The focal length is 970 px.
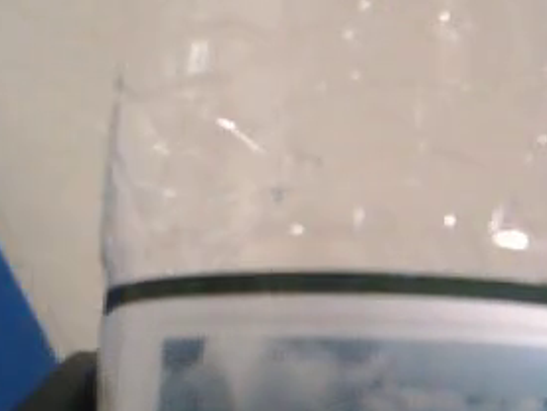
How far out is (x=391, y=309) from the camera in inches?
3.30

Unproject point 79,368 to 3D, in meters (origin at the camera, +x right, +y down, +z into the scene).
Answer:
(-0.022, 0.018, 0.115)

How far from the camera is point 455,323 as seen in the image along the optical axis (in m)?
0.084

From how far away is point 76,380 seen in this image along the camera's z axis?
0.111 meters

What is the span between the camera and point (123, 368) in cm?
9.3

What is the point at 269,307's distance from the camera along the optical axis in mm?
85

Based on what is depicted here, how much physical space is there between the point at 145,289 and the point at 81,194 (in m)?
0.194

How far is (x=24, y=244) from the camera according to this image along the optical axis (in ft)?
0.905

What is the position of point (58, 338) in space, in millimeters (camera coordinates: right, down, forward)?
(-56, 35, 265)

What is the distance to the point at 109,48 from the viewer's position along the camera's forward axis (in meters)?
0.302

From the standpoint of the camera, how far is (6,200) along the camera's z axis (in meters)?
0.281

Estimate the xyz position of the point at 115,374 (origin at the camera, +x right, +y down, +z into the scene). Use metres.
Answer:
(-0.015, 0.016, 0.094)

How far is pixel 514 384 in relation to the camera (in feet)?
0.276
